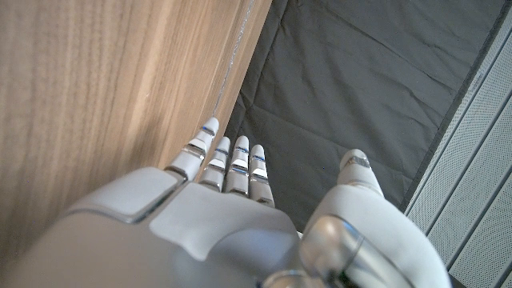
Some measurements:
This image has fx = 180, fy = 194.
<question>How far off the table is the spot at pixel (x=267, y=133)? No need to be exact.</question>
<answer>The spot at pixel (x=267, y=133) is 146 mm above the table.</answer>
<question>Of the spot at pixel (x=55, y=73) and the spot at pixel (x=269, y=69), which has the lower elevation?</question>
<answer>The one that's lower is the spot at pixel (x=55, y=73).</answer>
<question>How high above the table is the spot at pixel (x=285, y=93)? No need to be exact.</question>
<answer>Relative to the table, the height of the spot at pixel (x=285, y=93) is 153 mm.</answer>
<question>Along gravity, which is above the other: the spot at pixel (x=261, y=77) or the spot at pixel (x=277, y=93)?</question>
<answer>The one that's higher is the spot at pixel (x=277, y=93).</answer>
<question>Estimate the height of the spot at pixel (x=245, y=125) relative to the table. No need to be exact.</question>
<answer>Measured up from the table, the spot at pixel (x=245, y=125) is at 58 mm.</answer>
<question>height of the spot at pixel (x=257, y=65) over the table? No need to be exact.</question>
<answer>Measured up from the table, the spot at pixel (x=257, y=65) is at 23 mm.</answer>
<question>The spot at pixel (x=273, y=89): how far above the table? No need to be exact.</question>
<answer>Relative to the table, the height of the spot at pixel (x=273, y=89) is 107 mm.</answer>
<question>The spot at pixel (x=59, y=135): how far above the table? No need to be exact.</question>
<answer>Relative to the table, the height of the spot at pixel (x=59, y=135) is 0 mm.</answer>
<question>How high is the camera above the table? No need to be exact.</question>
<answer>The lens's height over the table is 101 mm.</answer>
